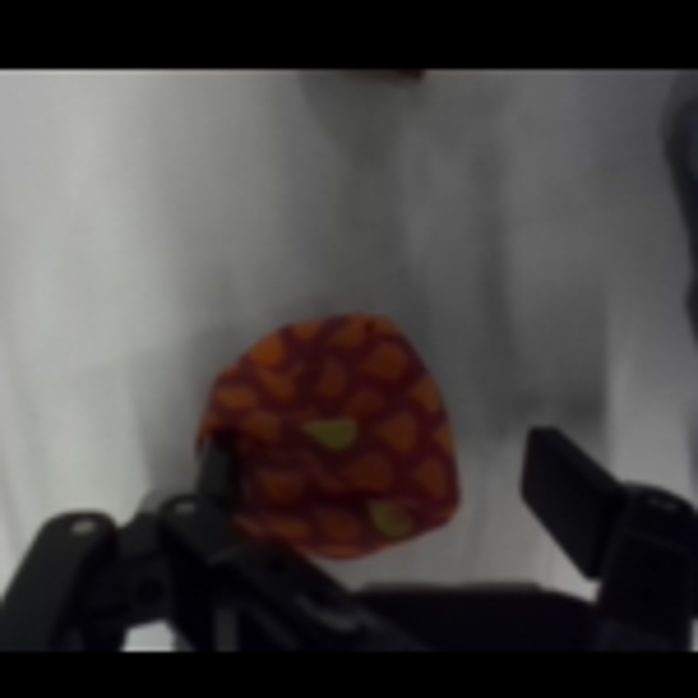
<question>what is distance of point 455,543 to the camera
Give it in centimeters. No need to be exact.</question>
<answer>19 centimeters</answer>
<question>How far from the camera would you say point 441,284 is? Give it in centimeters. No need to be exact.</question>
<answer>18 centimeters</answer>
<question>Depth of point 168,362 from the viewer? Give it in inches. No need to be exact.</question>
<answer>7 inches</answer>
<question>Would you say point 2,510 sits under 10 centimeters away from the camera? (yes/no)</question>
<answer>no</answer>
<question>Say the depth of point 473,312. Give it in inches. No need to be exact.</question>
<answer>7 inches</answer>
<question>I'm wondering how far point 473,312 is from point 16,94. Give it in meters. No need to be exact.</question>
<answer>0.16 meters</answer>
